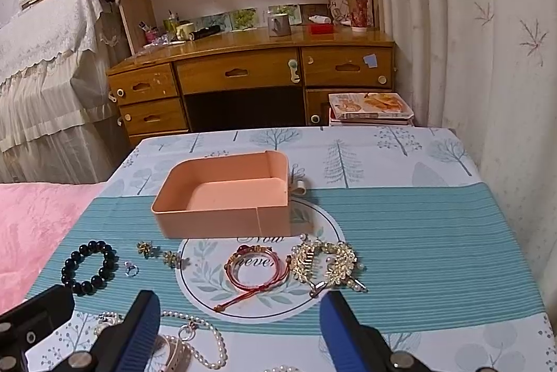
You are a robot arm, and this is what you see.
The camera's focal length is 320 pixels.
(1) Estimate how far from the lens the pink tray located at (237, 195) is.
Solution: Maybe 471 millimetres.
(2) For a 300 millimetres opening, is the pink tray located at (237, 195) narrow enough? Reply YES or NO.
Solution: YES.
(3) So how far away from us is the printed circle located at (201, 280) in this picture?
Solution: About 369 millimetres from the camera.
